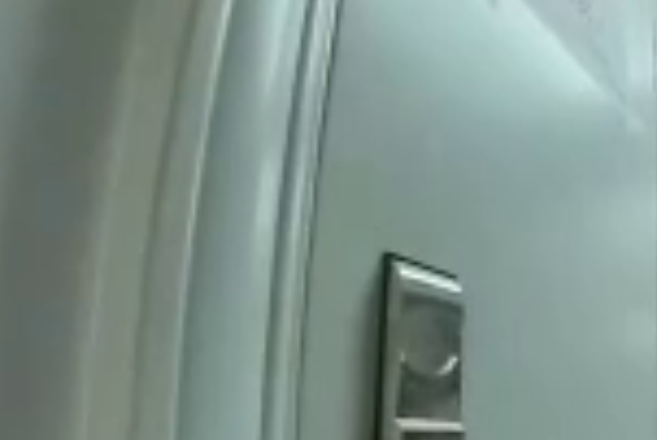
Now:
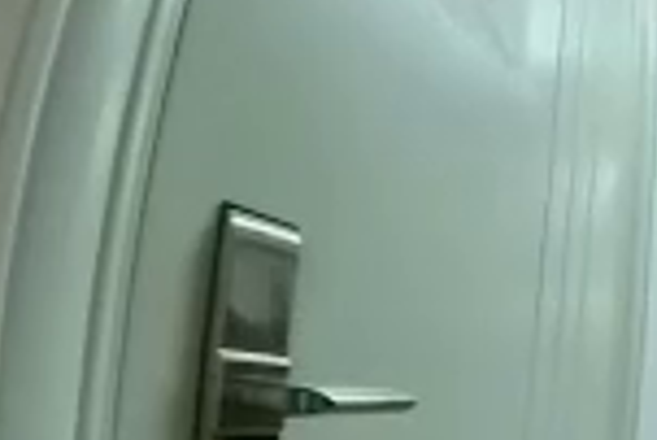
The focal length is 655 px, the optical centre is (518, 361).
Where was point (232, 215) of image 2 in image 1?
[396, 267]
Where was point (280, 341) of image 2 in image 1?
[452, 403]
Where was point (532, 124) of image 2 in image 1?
[641, 152]
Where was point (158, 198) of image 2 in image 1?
[322, 255]
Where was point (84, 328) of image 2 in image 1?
[260, 407]
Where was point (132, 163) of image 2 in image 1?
[296, 214]
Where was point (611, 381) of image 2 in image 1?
out of view
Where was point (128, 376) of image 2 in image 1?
out of view
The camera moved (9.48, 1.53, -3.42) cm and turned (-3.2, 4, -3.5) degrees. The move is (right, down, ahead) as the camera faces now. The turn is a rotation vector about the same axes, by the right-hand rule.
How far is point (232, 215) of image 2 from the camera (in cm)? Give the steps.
Same point in image 1: (396, 267)
Lens distortion: too large to triangulate
Estimated depth ≈ 41.1 cm
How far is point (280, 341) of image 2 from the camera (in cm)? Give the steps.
Same point in image 1: (452, 403)
Lens distortion: too large to triangulate
Estimated depth ≈ 45.2 cm
